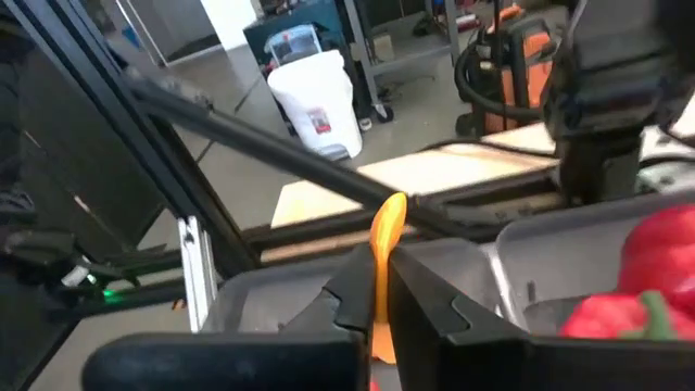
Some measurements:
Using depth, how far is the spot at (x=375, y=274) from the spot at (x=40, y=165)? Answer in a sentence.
It comes to 228 cm.
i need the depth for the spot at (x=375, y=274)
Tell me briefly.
Estimated at 9 cm.
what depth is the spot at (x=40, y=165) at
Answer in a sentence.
It's about 175 cm away.
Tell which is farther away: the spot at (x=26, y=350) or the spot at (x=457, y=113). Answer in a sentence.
The spot at (x=457, y=113) lies farther out.
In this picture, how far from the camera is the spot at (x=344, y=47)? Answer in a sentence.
Its depth is about 211 cm.
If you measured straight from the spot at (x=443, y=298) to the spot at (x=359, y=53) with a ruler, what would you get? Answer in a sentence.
The distance is about 231 cm.
